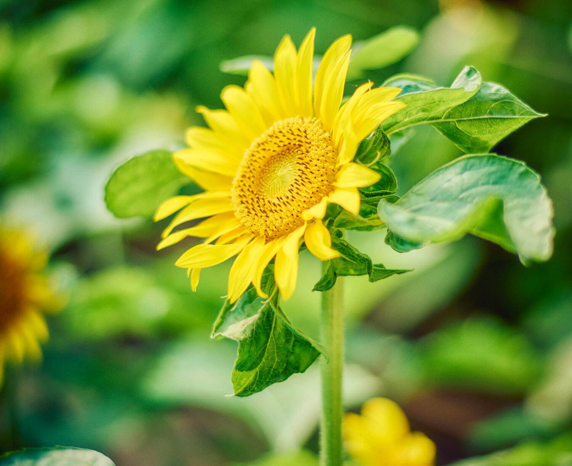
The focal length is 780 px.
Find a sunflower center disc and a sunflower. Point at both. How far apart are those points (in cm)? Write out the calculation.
Sunflower center disc: at (283, 176), depth ≈ 44.1 cm
Sunflower: at (275, 166), depth ≈ 45.5 cm
Gap in the image plane ≈ 0.8 cm
Depth gap = 45.5 − 44.1 = 1.4 cm
Distance = √(gap in the image plane² + depth gap²) = √(0.8² + 1.4²) = 1.6 cm
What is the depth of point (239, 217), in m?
0.43
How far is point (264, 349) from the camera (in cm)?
38.9
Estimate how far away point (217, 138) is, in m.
0.45
